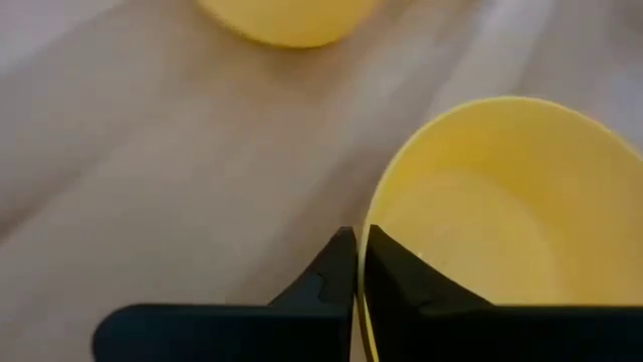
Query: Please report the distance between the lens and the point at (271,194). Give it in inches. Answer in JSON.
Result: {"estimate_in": 5.4}
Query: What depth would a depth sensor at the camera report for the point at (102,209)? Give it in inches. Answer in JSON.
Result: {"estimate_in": 4.5}
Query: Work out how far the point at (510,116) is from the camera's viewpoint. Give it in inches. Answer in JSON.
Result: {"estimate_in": 4.6}
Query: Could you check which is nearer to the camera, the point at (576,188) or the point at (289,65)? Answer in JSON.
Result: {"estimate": "point at (576,188)"}
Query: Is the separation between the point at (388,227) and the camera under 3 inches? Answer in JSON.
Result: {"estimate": false}
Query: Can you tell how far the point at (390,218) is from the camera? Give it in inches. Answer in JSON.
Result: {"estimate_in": 5.2}
